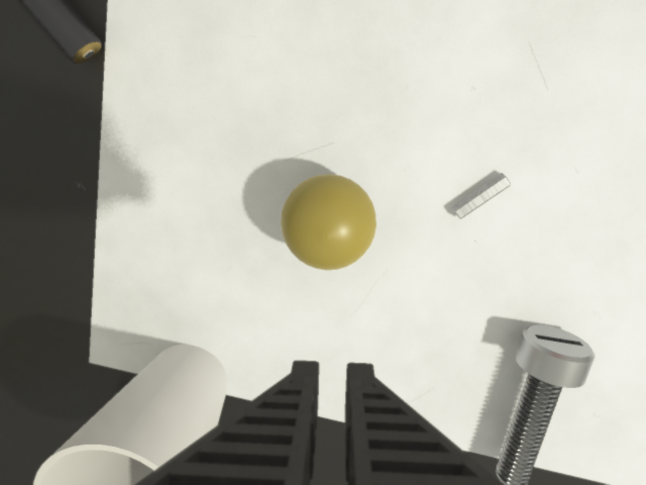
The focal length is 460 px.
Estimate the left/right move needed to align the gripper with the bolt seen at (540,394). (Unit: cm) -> right: 11.8 centimetres
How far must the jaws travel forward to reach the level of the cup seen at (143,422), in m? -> about 0.074 metres
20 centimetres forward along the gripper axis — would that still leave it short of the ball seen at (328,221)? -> no
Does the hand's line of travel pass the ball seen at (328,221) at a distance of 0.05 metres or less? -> yes
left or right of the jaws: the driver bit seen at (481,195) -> right
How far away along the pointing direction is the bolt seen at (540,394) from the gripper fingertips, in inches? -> about 4.8 inches
